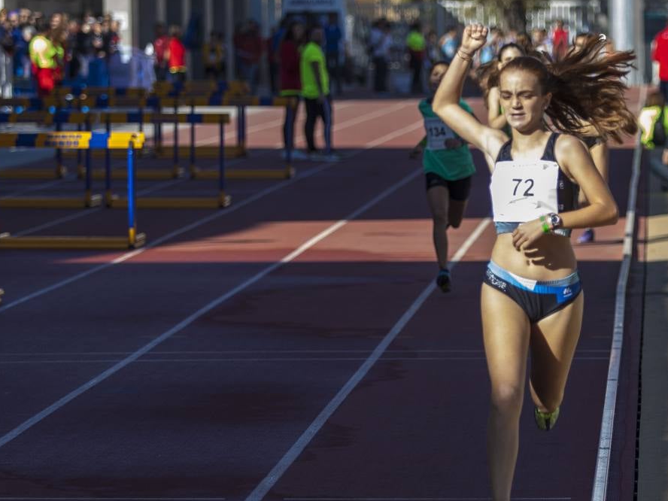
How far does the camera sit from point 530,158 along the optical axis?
692cm

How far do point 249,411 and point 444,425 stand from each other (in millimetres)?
1089

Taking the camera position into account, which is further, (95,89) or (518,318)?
(95,89)

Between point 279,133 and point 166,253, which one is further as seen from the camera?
point 279,133

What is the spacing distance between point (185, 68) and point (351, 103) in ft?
15.8

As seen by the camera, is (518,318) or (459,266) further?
(459,266)

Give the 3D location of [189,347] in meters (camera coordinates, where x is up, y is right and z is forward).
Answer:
(-0.63, -0.93, 11.78)

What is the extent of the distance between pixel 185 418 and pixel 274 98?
15695mm

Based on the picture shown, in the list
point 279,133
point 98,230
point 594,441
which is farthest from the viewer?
point 279,133

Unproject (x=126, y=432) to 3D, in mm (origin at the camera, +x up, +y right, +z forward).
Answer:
(-907, -1034, 9123)

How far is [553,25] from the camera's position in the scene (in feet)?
198

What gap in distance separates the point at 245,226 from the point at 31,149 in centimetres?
1316

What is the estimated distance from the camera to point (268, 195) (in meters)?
23.1

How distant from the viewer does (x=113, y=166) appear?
2825 centimetres

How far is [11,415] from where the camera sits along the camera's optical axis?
9617mm

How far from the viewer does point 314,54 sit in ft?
87.3

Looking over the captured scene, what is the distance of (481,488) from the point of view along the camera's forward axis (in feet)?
25.8

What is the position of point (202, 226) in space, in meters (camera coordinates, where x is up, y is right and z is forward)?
(0.25, -1.39, 19.46)

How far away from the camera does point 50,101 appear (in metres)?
24.7

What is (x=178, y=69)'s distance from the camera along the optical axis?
41.9m

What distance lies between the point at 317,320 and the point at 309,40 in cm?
1435

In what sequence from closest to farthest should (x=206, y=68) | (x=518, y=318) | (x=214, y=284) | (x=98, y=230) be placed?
1. (x=518, y=318)
2. (x=214, y=284)
3. (x=98, y=230)
4. (x=206, y=68)

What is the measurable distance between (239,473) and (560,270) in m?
2.07
